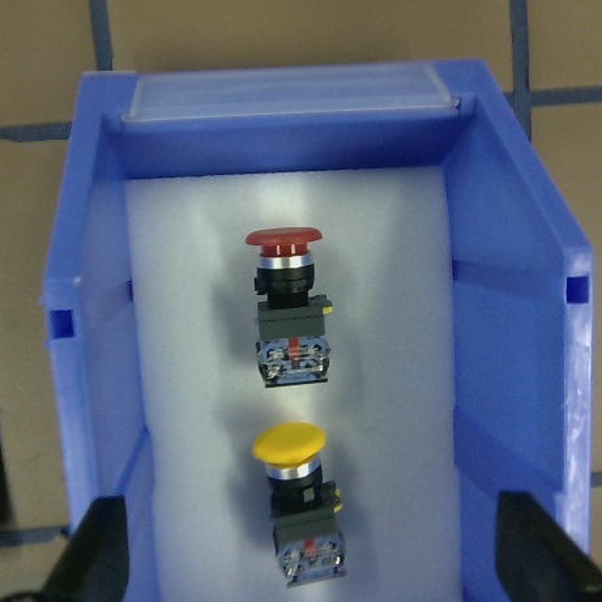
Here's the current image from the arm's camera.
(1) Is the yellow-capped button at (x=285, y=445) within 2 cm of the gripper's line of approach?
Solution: nope
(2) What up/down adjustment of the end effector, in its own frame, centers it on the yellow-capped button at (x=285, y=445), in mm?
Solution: 40 mm down
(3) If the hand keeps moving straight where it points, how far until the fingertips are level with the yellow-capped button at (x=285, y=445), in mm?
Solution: 150 mm
